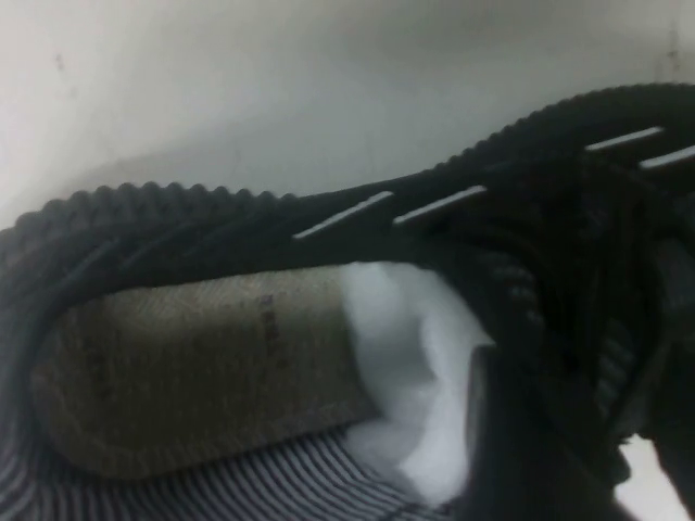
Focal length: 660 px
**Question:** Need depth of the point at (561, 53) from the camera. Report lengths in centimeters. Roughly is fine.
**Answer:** 20 cm

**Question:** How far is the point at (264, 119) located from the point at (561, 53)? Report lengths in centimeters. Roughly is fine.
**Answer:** 9 cm

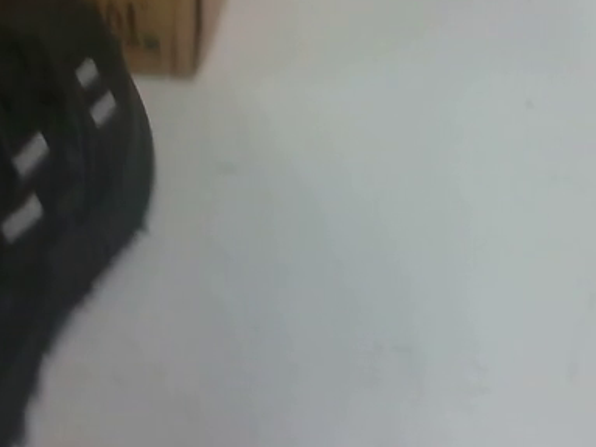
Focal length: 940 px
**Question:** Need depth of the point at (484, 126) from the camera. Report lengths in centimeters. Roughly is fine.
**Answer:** 32 cm

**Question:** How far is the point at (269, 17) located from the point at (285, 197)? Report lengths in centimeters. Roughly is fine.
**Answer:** 11 cm

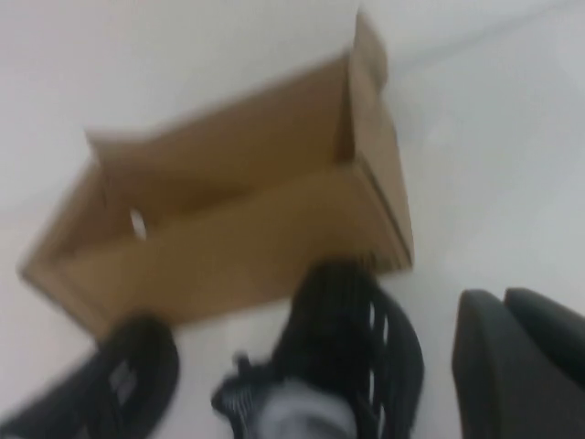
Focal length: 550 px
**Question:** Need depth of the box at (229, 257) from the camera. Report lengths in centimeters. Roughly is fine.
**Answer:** 45 cm

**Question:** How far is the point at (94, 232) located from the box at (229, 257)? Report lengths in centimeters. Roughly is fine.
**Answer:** 20 cm

